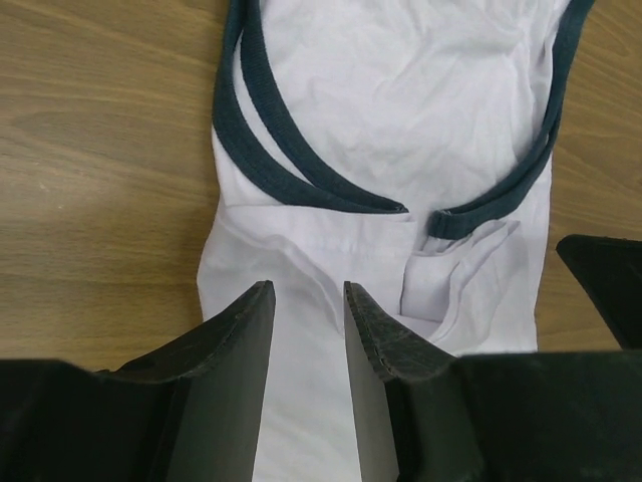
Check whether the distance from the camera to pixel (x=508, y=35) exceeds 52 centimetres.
No.
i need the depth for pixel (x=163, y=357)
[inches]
About 3.1 inches.
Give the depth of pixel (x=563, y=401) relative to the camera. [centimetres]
About 3.1 centimetres.
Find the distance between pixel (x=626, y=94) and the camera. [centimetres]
About 35.1 centimetres.
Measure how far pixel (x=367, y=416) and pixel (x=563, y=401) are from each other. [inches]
About 2.4 inches.
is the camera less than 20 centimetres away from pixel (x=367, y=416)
Yes.
